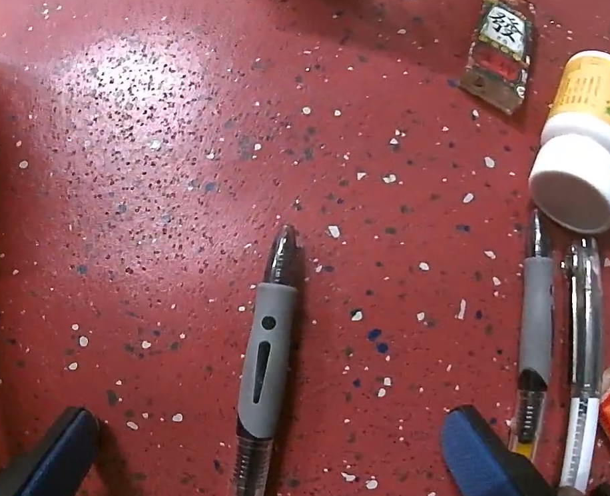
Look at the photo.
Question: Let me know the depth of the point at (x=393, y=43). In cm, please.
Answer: 12.8 centimetres from the camera.

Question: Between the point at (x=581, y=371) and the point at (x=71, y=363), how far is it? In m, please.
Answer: roughly 0.157 metres

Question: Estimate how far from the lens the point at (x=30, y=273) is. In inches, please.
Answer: It's about 4.2 inches away.

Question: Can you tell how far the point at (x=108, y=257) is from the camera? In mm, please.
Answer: The depth is 109 millimetres.

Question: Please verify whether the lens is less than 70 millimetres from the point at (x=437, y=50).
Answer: no

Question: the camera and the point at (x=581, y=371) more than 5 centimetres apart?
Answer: yes

